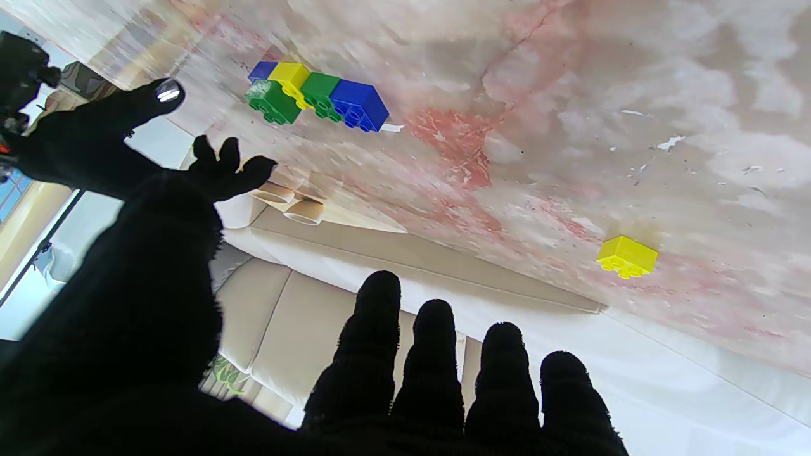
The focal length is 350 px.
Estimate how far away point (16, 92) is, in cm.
25.2
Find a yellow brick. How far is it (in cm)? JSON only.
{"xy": [291, 73], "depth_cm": 27.0}
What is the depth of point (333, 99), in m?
0.26
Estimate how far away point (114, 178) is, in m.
0.27
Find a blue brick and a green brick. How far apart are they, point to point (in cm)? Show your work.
Blue brick: pixel (356, 99), depth ≈ 25.0 cm
Green brick: pixel (319, 84), depth ≈ 26.5 cm
Gap across the image ≈ 3.5 cm
Depth gap = 26.5 − 25.0 = 1.5 cm
Total distance = √(gap across the image² + depth gap²) = √(3.5² + 1.5²) = 3.8 cm
